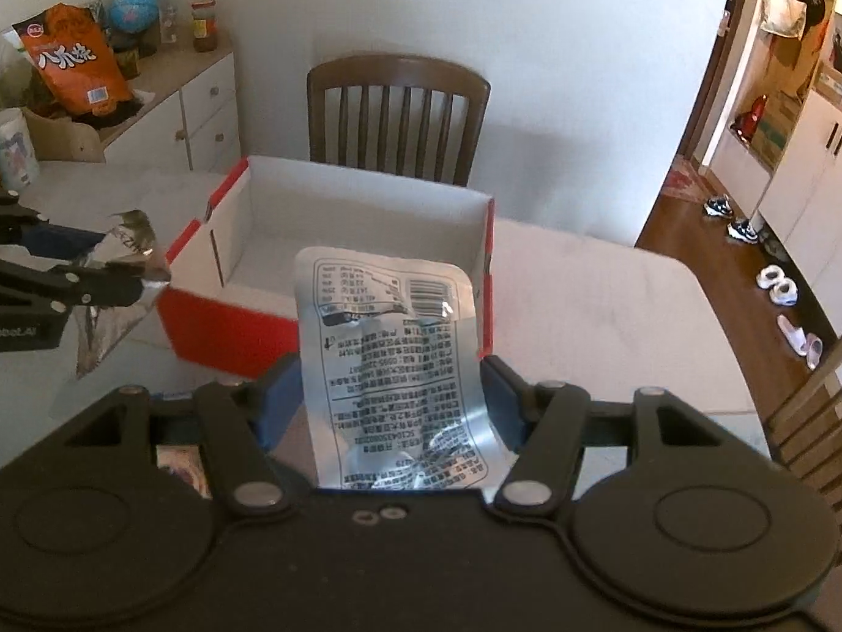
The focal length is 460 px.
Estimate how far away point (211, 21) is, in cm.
100.6
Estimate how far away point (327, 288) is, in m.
0.142
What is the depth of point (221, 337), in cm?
35.9
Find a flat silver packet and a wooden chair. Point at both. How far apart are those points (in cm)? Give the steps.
Flat silver packet: pixel (392, 358), depth ≈ 13.2 cm
Wooden chair: pixel (398, 113), depth ≈ 116.0 cm
Offset in the image plane ≈ 40.6 cm
Depth offset = 116.0 − 13.2 = 102.8 cm
Distance = √(offset in the image plane² + depth offset²) = √(40.6² + 102.8²) = 110.5 cm
